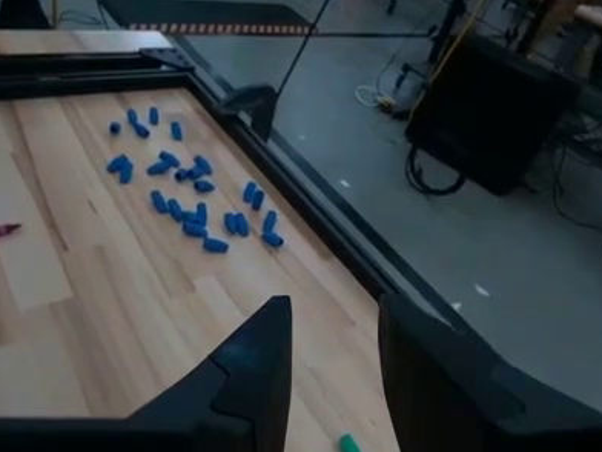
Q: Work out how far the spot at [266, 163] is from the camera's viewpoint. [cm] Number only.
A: 58.9
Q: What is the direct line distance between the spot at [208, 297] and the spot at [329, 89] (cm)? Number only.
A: 253.5
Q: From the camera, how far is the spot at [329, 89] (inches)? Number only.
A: 111.0
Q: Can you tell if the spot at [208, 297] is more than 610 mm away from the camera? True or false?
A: false
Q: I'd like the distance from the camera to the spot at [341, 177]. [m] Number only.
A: 2.189
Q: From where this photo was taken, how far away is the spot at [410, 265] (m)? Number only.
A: 1.875
